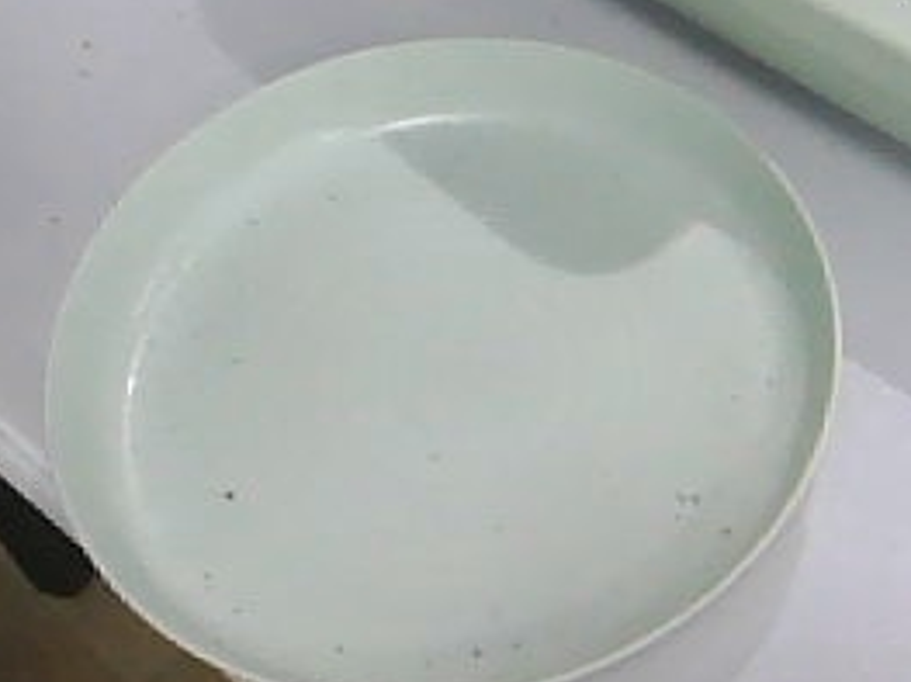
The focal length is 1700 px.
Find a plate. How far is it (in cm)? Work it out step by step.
Pixel: (445, 361)
Opposite edges: (50, 373), (836, 373)
Span in pixels = 836 - 50 = 786 px
Physical span: about 18.5 cm
Depth = focal length * physical span / span in pixels = 1700 * 18.5 / 786 = 40.0 cm
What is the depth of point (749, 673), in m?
0.380
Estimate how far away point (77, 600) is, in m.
1.286
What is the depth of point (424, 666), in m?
0.377
